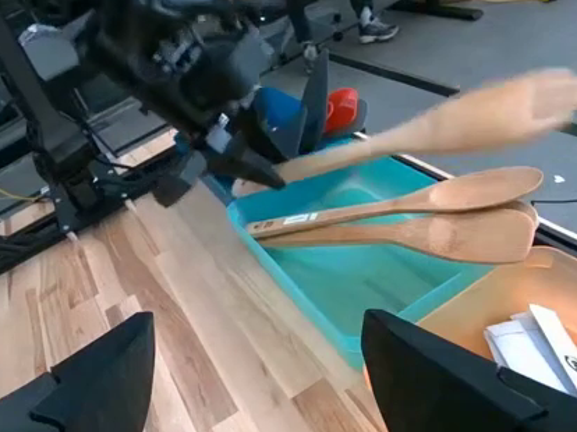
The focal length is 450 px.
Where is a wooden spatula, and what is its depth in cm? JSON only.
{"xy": [485, 236], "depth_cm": 36.7}
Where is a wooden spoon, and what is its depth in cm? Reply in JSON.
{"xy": [485, 188], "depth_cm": 38.3}
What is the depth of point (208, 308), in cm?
52.3
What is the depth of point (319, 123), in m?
0.542
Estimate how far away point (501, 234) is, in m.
0.360
